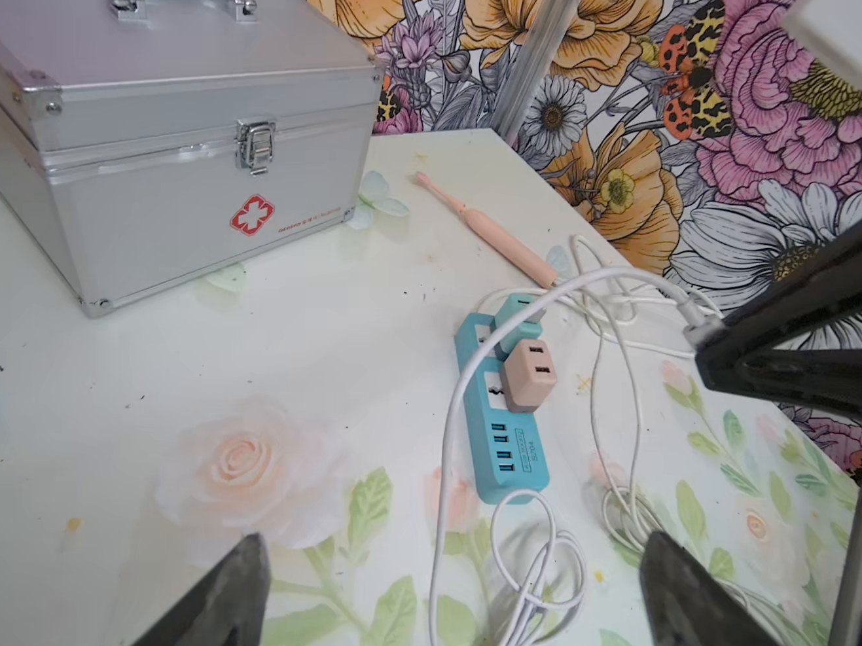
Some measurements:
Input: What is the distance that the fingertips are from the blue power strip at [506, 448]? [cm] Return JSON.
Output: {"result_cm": 26.4}
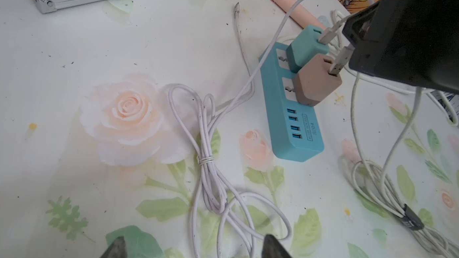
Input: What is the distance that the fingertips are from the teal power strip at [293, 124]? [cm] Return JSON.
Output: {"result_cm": 21.1}
